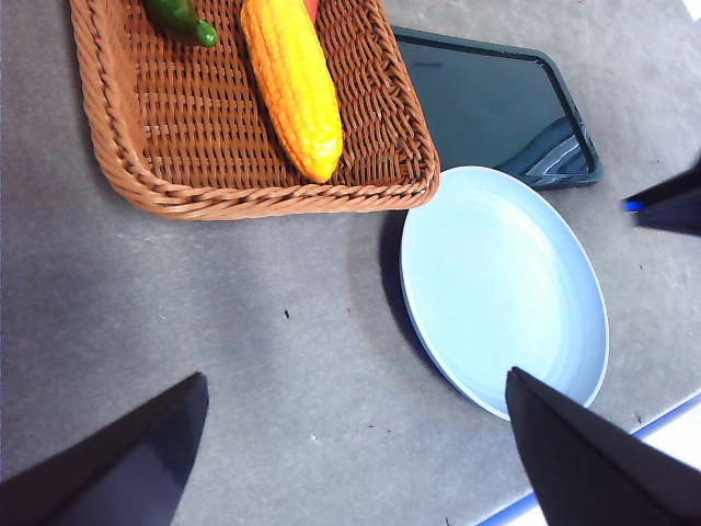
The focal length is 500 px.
Input: Compute the depth of the corn in camera coordinates. Reply in plain English.
Output: Roughly 30.6 cm.
Input: Looking at the gripper, is the basket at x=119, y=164 off to its left or its right? Reply in plain English.
Output: Left, no doubt.
Input: if the hand moves 7 cm straight ahead, does it still fall short of the basket
True or false?
Output: true
Input: How much do the fingers need to go left or right to get in line with the corn? Reply in plain English.
Output: 4.1 cm to the left or so.
Input: Work out how much the end effector should move sideways and vertically to point at the green pepper. Reply in plain English.
Output: 10.3 cm to the left and 10.3 cm up, then it's aligned.
Input: Report the distance the green pepper lies ahead of the fingertips along the gripper's heading. Reply in plain English.
Output: Estimated 21.6 cm.
